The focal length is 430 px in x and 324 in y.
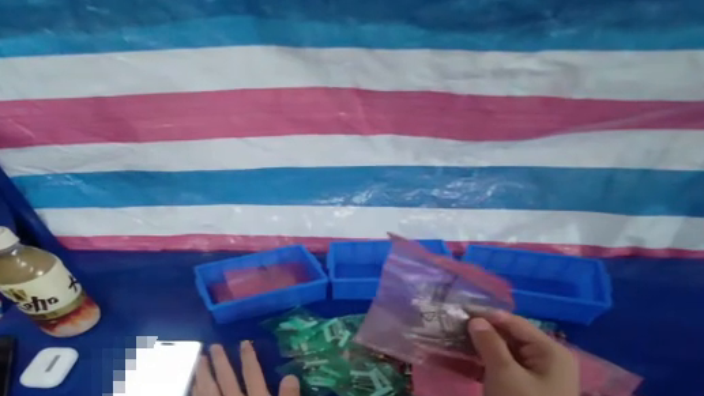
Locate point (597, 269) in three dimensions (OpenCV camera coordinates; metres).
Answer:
(0.274, 0.111, 0.522)

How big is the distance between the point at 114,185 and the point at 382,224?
0.384 metres

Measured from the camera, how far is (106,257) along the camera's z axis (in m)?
0.623

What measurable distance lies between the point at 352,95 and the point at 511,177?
25.2cm

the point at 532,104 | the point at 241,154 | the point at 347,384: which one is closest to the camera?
the point at 347,384

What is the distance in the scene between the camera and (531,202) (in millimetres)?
623

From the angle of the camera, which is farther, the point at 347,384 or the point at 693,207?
the point at 693,207

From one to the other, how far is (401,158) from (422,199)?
0.263 ft

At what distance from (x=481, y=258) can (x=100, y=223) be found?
0.529 meters

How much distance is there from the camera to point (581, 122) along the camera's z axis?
1.759ft

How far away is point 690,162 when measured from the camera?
0.580 m

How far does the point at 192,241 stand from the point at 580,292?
20.56 inches

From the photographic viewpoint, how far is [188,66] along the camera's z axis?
0.497 m

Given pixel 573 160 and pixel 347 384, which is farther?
pixel 573 160

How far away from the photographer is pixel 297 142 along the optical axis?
0.578 meters

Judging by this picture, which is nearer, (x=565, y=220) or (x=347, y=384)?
(x=347, y=384)

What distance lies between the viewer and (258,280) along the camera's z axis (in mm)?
520

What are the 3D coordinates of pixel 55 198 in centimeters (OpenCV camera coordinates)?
(-41.7, -0.5, 56.2)

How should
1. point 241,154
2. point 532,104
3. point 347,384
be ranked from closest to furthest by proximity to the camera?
point 347,384
point 532,104
point 241,154

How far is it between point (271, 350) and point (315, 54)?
1.380 ft

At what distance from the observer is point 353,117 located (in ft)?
1.831

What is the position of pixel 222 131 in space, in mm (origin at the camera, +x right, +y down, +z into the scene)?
(-164, -108, 551)

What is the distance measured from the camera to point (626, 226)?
0.617m
